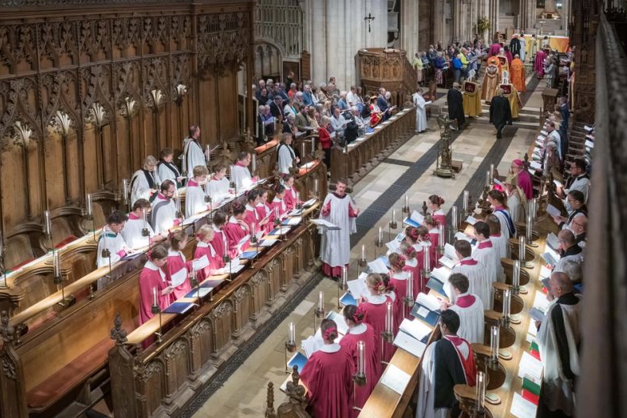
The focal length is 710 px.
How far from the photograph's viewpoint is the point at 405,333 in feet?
23.7

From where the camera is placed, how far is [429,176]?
17955 millimetres

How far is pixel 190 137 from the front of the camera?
1378cm

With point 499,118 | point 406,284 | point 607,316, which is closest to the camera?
point 607,316

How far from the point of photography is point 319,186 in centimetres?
1455

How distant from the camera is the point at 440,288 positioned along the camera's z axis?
27.2 ft

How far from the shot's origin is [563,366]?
6041 mm

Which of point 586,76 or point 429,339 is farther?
point 586,76

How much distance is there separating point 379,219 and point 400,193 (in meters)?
2.02

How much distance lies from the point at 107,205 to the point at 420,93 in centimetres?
1368

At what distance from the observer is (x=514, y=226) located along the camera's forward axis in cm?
1116

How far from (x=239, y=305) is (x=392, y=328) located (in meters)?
2.29

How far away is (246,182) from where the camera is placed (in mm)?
13225

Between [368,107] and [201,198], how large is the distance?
10.3 meters

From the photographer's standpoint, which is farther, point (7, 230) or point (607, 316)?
point (7, 230)

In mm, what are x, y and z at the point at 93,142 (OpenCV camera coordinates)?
(-3876, -1171, 12485)

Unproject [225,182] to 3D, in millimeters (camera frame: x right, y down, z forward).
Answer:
(-1552, -475, 12515)

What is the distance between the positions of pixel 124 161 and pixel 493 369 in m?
8.89

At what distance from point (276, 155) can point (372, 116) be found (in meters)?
5.27

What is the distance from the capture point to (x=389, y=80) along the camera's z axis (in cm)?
2417

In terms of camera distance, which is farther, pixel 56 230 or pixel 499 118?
pixel 499 118

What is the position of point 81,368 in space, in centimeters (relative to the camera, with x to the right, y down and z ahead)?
(-264, 182, 805)

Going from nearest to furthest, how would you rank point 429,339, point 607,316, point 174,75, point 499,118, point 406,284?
1. point 607,316
2. point 429,339
3. point 406,284
4. point 174,75
5. point 499,118
